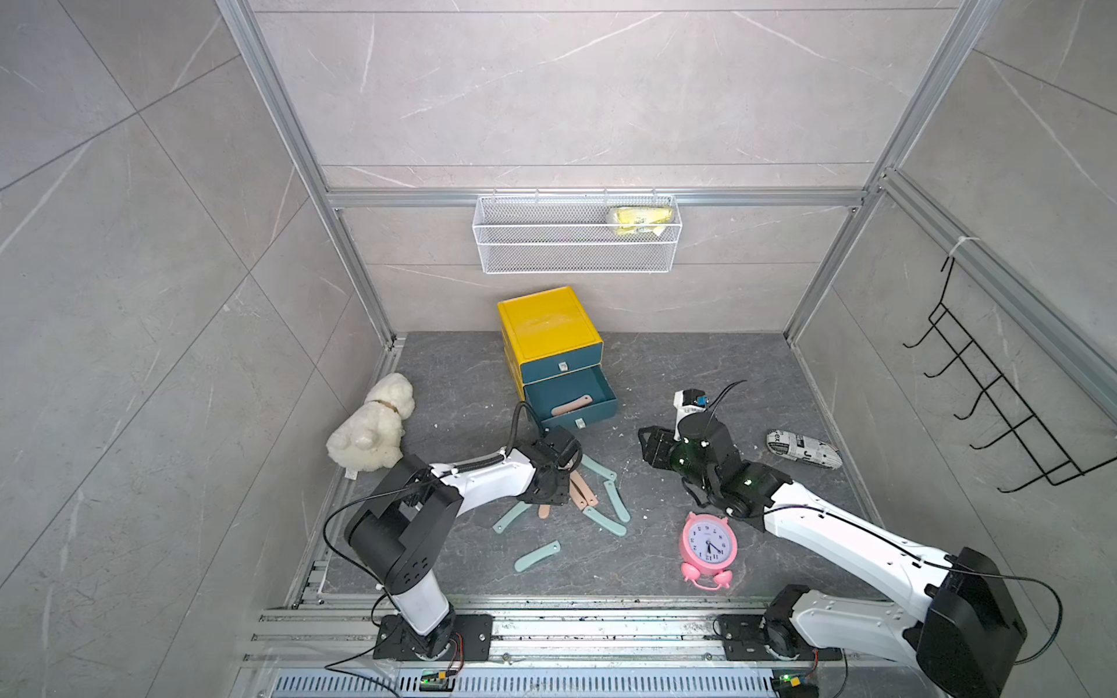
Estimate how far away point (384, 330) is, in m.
1.230
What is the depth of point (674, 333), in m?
1.240
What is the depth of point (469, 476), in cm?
53.7
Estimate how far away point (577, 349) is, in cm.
88.8
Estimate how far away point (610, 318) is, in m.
1.220
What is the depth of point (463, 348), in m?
1.204
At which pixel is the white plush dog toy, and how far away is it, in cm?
(368, 440), 86.9 cm
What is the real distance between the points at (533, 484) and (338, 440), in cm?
47.8
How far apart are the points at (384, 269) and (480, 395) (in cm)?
41.4
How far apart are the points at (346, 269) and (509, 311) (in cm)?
44.1
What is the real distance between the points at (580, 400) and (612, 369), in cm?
21.2
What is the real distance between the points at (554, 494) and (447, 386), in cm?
46.0
